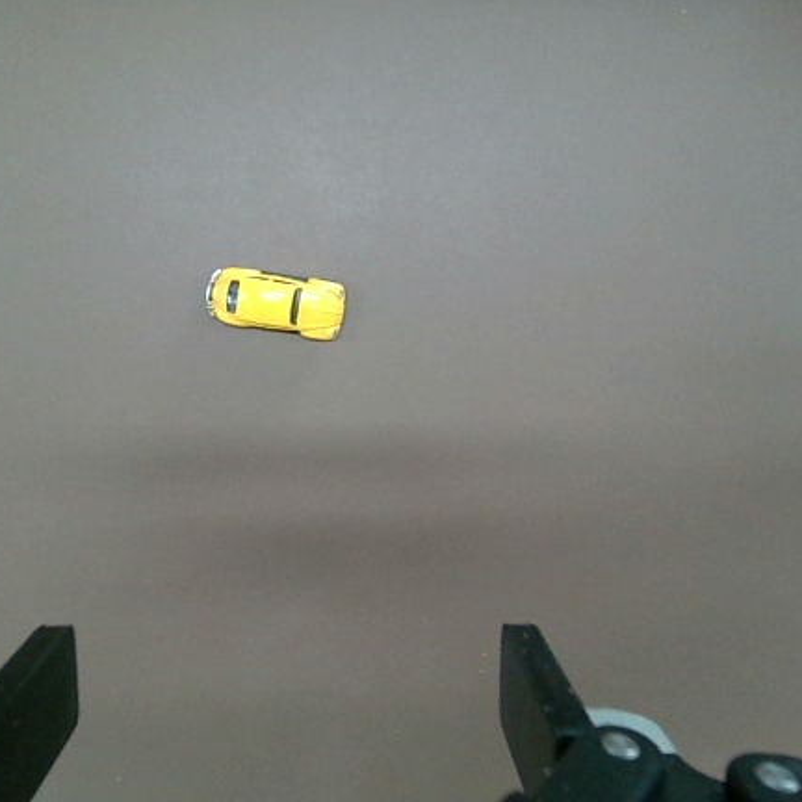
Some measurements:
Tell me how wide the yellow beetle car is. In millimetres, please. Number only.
44
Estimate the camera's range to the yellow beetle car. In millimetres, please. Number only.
561
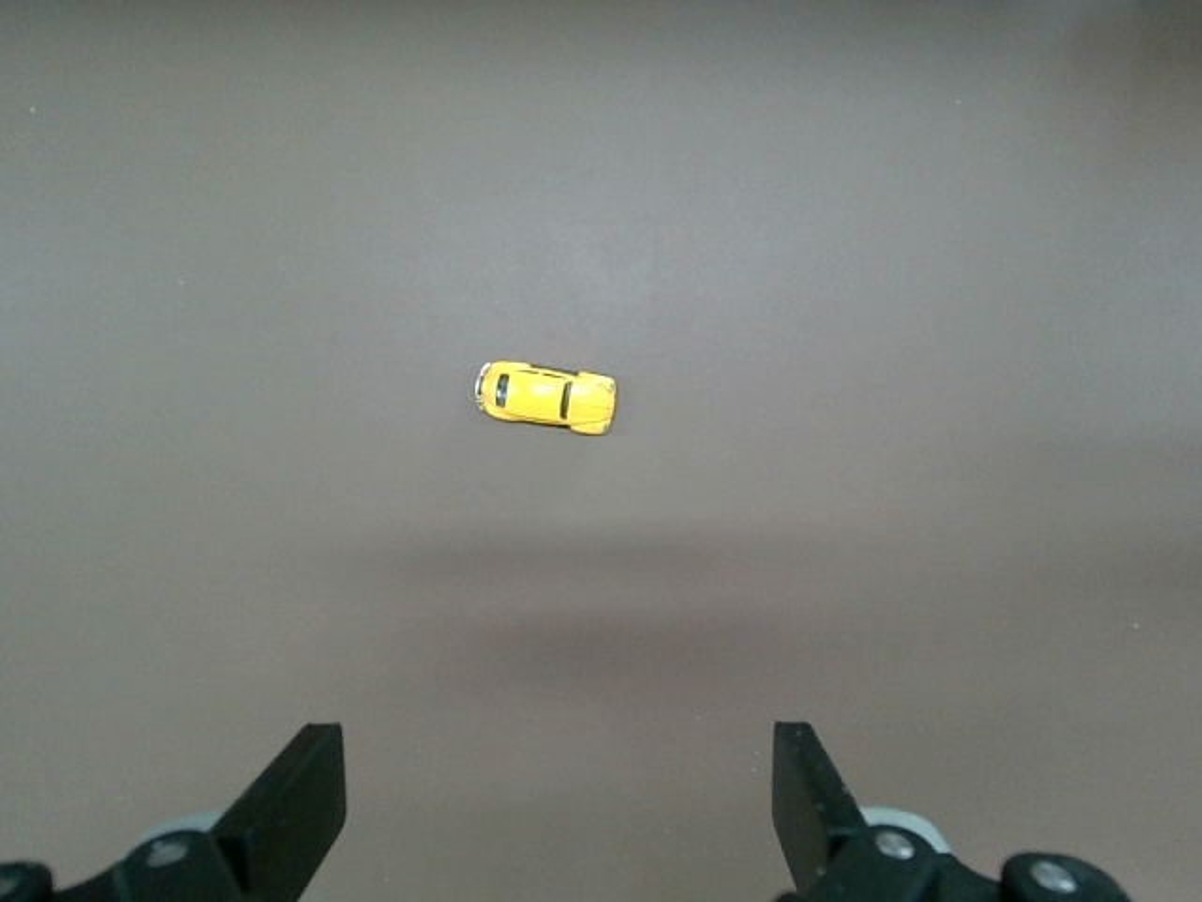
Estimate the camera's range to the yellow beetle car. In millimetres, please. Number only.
562
